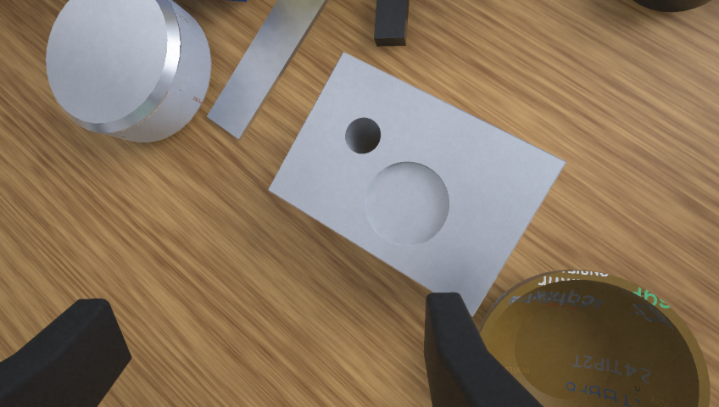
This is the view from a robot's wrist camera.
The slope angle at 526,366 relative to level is 0°.
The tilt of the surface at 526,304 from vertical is 51°.
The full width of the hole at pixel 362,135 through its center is 1.4 centimetres.
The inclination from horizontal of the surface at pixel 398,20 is 0°.
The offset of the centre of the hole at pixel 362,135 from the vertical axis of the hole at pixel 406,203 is 3.1 centimetres.
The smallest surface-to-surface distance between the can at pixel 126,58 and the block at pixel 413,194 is 8.6 centimetres.
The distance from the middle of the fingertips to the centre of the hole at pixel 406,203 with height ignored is 4.8 centimetres.
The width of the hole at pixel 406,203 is 3.1 centimetres.
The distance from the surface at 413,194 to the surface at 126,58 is 16.5 centimetres.
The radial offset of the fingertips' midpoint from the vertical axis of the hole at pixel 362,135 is 6.3 centimetres.
